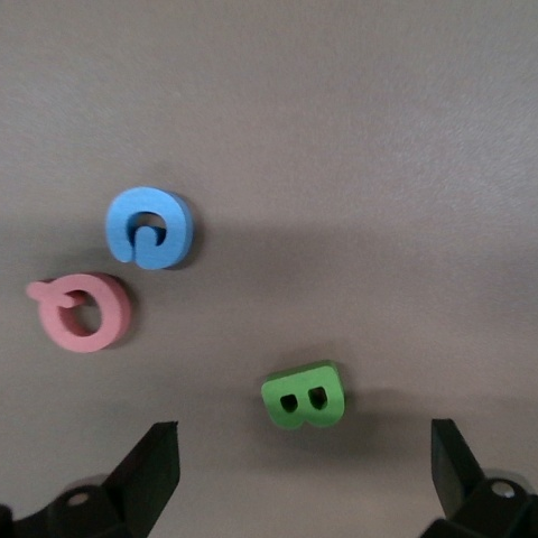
Gripper needs to go left or right to reach the blue foam letter at x=155, y=247?

Should be left.

Tell me how much farther the gripper must advance to line up with the small green letter at x=302, y=395.

About 0.008 m, forward only.

pointing at the small green letter at x=302, y=395: required horizontal and vertical move

Slide 0.001 m to the left and 0.010 m up.

Let me know the depth of the blue foam letter at x=155, y=247.

About 0.163 m.

Vertical misalignment, gripper frame, to the blue foam letter at x=155, y=247: how much and which way?

Jog 0.068 m up.

